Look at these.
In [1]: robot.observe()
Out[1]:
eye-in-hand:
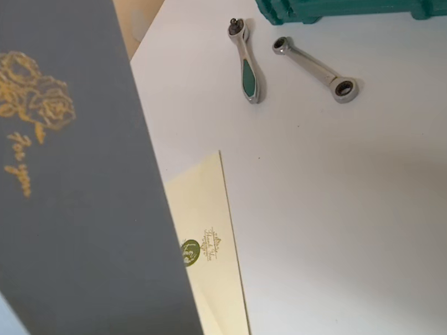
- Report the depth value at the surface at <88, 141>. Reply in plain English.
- In this image, the depth of the surface at <88, 141> is roughly 10.9cm.
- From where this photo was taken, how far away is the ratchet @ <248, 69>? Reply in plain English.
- Judging by eye, the ratchet @ <248, 69> is 47.6cm from the camera.
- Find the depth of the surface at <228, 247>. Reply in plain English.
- The photo places the surface at <228, 247> at a depth of 37.8cm.
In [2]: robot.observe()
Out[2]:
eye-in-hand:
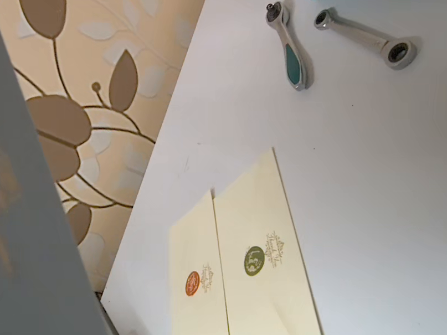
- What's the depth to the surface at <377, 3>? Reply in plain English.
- The z-distance from the camera to the surface at <377, 3> is 38.9cm.
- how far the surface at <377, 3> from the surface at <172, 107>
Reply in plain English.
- distance from the surface at <377, 3> to the surface at <172, 107> is roughly 40.2cm
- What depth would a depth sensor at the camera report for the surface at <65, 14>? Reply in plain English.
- Relative to the camera, the surface at <65, 14> sits at a depth of 66.1cm.
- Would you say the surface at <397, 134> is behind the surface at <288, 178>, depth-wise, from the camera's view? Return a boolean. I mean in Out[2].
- false
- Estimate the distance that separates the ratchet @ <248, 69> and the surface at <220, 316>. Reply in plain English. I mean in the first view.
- The segment joining the ratchet @ <248, 69> and the surface at <220, 316> has a length of 27.4cm.
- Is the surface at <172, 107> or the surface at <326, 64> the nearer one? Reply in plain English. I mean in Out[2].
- Comparing the surface at <172, 107> with the surface at <326, 64>, the nearer to the camera is the surface at <326, 64>.
